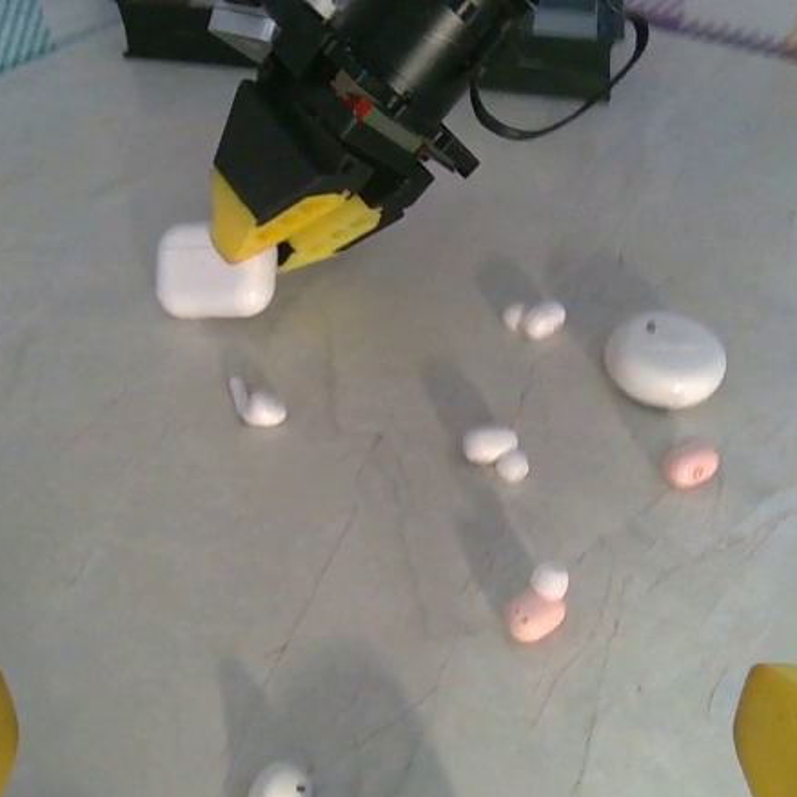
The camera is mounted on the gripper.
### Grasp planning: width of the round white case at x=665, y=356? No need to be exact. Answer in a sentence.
Edge to edge, the round white case at x=665, y=356 spans 5 cm.

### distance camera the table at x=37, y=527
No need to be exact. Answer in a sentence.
From where the picture was taken, the table at x=37, y=527 is about 27 cm away.

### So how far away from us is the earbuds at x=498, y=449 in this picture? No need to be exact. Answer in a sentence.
The distance from the camera to the earbuds at x=498, y=449 is 28 cm.

